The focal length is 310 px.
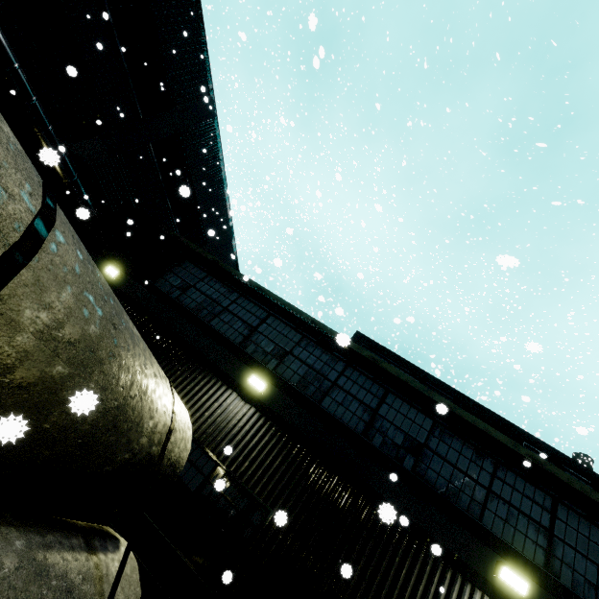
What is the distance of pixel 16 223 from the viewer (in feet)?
5.71

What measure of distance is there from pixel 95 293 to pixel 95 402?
164cm

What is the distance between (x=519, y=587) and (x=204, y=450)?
6.24m

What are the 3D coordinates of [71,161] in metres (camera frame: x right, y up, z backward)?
(-8.95, 5.38, -12.10)

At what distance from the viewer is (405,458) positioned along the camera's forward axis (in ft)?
22.2

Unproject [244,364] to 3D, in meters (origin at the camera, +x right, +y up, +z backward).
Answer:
(-1.42, -1.69, -7.91)

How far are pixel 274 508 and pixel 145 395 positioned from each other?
4.14m

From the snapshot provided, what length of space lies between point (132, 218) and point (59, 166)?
2764 mm

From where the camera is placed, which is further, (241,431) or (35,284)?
(241,431)

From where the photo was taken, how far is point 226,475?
640 cm

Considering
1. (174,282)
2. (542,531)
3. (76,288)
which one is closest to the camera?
(76,288)

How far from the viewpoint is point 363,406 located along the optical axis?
749 centimetres

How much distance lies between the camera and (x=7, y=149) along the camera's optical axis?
5.71ft

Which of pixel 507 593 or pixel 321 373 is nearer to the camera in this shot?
pixel 507 593

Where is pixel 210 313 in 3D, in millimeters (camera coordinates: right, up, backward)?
(-2628, -431, -9091)

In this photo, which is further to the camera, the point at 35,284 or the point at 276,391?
the point at 276,391

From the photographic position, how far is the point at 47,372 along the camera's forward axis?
211 centimetres

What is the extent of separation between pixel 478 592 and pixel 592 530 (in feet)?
9.45

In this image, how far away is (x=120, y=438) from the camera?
311 centimetres

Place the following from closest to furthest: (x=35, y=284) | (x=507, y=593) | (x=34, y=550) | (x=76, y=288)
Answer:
1. (x=35, y=284)
2. (x=76, y=288)
3. (x=34, y=550)
4. (x=507, y=593)

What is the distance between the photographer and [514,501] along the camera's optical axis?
20.8 feet

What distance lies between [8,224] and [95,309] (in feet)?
3.12

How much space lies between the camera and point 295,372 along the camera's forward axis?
798cm
